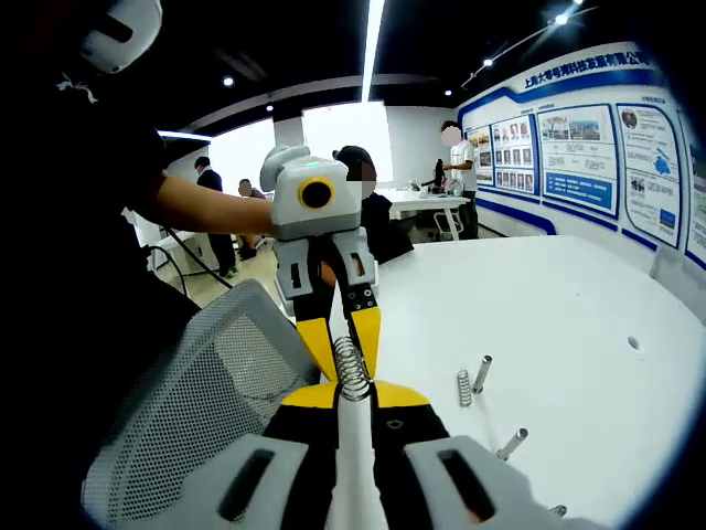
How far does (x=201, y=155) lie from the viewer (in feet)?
13.694

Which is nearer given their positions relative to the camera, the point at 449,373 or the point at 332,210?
the point at 332,210

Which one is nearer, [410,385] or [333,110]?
[410,385]

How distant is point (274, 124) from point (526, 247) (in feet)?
16.694

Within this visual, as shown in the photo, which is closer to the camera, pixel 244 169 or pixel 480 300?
pixel 480 300

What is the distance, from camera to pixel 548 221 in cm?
205.9

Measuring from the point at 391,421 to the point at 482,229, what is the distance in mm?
4498

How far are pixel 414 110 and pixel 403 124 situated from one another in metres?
0.415

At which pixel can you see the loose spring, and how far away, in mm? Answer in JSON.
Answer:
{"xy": [463, 387], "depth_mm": 253}

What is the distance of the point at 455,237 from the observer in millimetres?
2180

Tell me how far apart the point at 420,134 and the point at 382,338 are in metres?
4.858

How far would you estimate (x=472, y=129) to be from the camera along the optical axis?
10.996ft

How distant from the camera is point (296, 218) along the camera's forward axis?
0.604 feet

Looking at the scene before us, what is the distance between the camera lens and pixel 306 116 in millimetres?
3940

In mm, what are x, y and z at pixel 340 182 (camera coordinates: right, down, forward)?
(-13, -71, 173)

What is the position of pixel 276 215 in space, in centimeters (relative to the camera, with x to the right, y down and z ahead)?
(-6.7, -4.7, 18.1)

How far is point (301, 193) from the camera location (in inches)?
6.65

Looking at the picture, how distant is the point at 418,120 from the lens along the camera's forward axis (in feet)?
12.892
